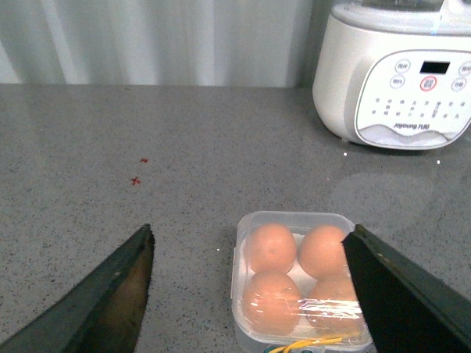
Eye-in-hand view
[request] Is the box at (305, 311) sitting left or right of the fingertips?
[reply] right
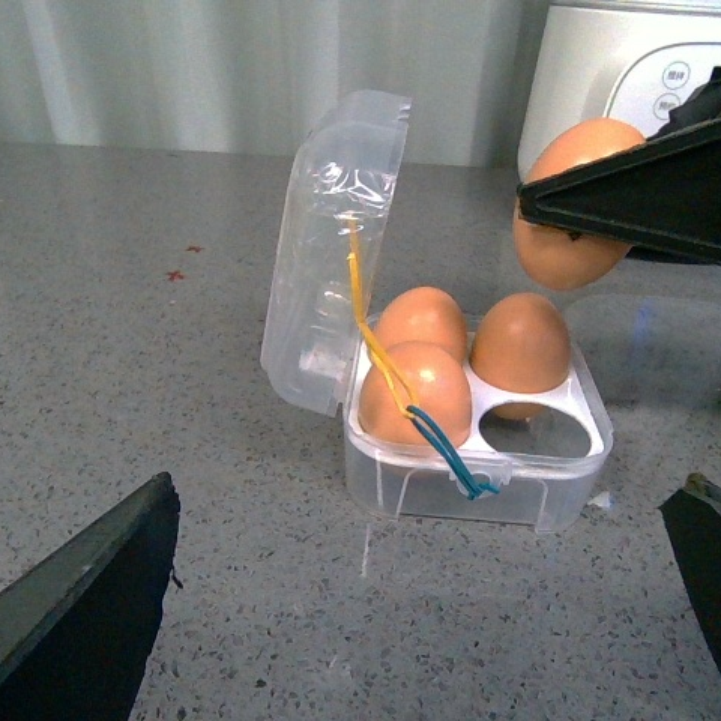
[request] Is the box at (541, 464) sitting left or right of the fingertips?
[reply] right
